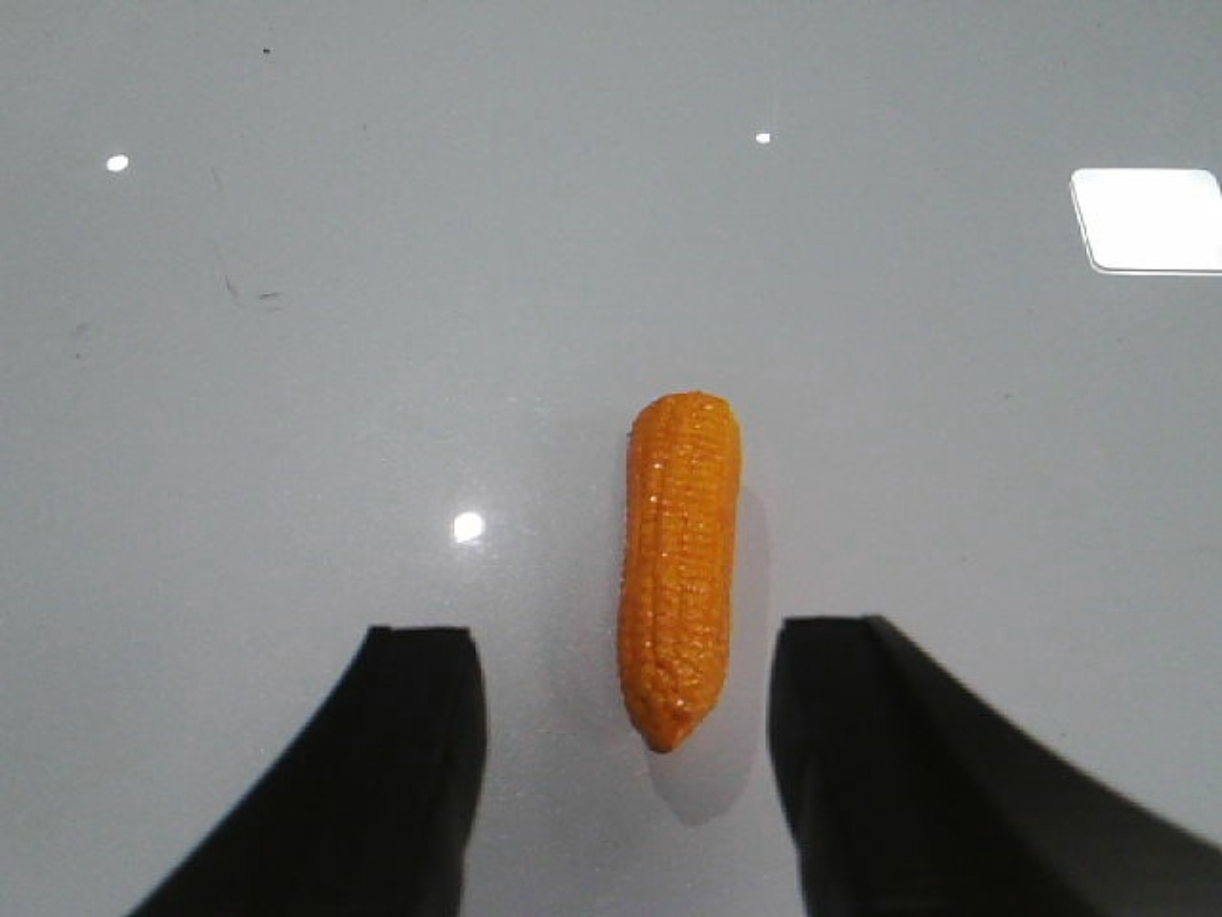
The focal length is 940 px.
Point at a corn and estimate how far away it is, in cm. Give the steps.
Pixel: (684, 453)
Opposite edges: (667, 750), (688, 393)
Size in pixels = √((688 - 667)² + (750 - 393)²) = 358 px
True size ≈ 13.3 cm
Depth = focal length · true size / size in pixels = 940 · 13.3 / 358 = 34.9 cm
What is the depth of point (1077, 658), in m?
0.339
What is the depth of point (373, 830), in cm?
8.0
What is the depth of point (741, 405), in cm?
41.3
